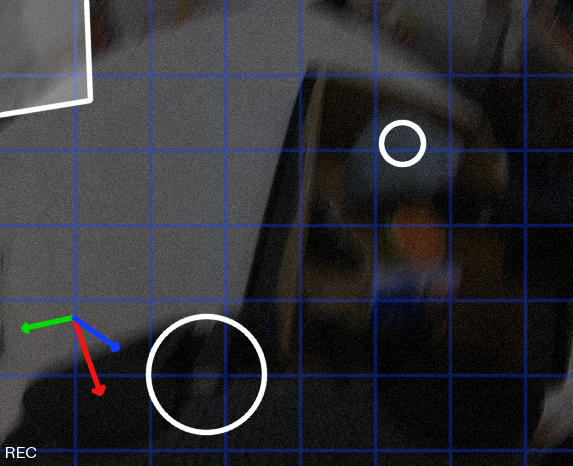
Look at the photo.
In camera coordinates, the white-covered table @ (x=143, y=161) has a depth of 25cm.
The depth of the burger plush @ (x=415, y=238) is 19cm.
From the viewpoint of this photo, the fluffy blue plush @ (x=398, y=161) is 17cm away.
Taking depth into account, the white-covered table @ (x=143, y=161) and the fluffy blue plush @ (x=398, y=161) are 25cm apart.
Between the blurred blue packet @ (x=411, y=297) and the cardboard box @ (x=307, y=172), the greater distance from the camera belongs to the blurred blue packet.
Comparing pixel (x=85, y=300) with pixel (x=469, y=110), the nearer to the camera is pixel (x=85, y=300).
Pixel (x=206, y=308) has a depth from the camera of 19cm.
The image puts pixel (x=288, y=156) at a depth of 23cm.
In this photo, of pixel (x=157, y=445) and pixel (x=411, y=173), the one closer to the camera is pixel (x=157, y=445).
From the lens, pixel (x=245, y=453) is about 4cm away.
